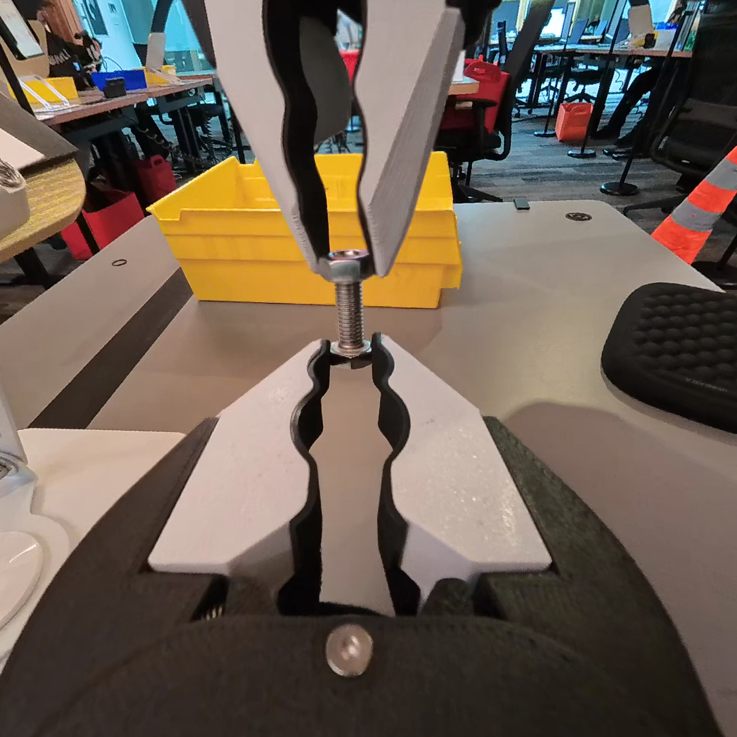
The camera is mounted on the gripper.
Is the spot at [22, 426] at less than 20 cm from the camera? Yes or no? No.
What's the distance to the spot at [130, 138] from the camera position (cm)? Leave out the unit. 314.1
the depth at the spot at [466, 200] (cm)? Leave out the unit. 245.6
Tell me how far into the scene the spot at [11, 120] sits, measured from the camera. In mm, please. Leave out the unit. 184
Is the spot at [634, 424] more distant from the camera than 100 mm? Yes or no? Yes.
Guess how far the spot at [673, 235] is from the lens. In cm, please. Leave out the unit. 129.2
